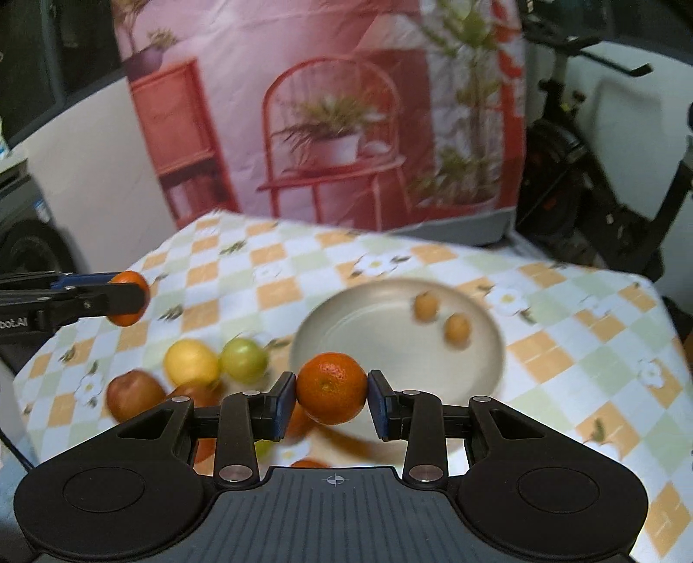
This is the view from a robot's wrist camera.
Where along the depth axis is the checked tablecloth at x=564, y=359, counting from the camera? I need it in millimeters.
Approximately 256mm
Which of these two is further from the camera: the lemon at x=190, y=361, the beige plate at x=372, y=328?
The beige plate
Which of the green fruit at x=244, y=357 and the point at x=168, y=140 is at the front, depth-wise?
The green fruit at x=244, y=357
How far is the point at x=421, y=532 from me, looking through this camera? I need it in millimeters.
Approximately 40mm
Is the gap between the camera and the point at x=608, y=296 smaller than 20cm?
No
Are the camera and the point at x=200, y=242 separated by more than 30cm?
Yes
